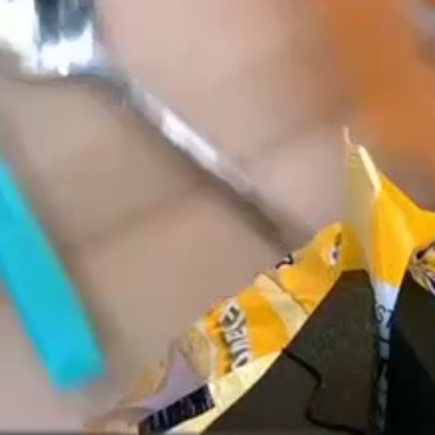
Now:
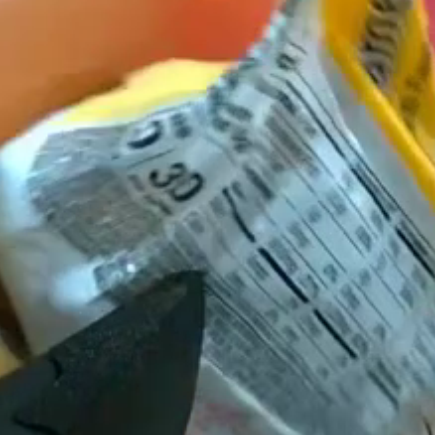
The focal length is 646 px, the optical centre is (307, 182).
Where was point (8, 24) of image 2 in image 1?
out of view
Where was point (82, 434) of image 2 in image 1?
on the gripper
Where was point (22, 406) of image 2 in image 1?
on the gripper
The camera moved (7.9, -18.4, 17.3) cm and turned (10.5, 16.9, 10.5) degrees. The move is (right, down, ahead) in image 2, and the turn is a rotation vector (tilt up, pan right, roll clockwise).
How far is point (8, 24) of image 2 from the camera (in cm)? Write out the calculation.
In image 1: out of view, so can't triangulate
Depth by eye ≈ 16.4 cm
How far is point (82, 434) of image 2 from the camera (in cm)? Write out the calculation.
In image 1: it moves with the camera, so can't triangulate
Depth by eye ≈ 6.3 cm
